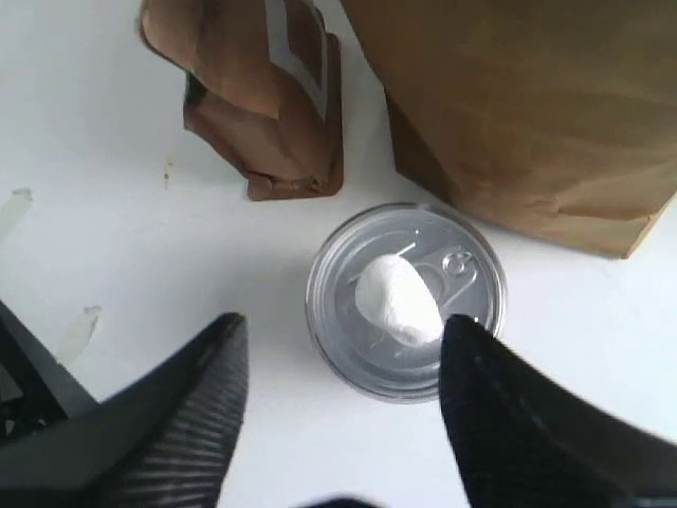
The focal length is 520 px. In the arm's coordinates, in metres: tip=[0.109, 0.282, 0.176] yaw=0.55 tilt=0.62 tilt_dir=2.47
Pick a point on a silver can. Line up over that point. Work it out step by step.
Silver can: at (345, 277)
Spot straight below the gripper: (385, 368)
Error right in the image ≈ -0.016 m
Error up in the image ≈ 0.033 m
Image right, in the arm's axes = (cos(yaw), sin(yaw)) = (cos(0.55), sin(0.55)) = (0.853, 0.523)
Image up, in the arm's axes = (-sin(yaw), cos(yaw)) = (-0.523, 0.853)
Move = error right * image right + error up * image up = -0.016 * (0.853, 0.523) + 0.033 * (-0.523, 0.853) = (-0.031, 0.020) m
Target = tip + move = (0.109, 0.282) + (-0.031, 0.020) = (0.078, 0.302) m
Distance to move = sqrt((-0.031)^2 + 0.020^2) = 0.037 m
Already lined up (within 0.02 m)? 0.037 >= 0.02, so no
